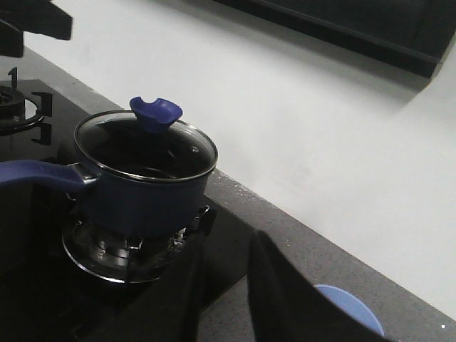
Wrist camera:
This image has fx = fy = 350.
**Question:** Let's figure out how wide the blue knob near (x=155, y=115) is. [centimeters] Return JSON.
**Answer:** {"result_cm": 4.9}

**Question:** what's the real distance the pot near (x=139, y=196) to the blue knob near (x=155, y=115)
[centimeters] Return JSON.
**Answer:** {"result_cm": 9.5}

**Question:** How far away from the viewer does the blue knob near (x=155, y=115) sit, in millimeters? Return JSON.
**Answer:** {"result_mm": 396}

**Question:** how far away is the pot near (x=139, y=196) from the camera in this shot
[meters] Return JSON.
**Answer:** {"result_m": 0.362}

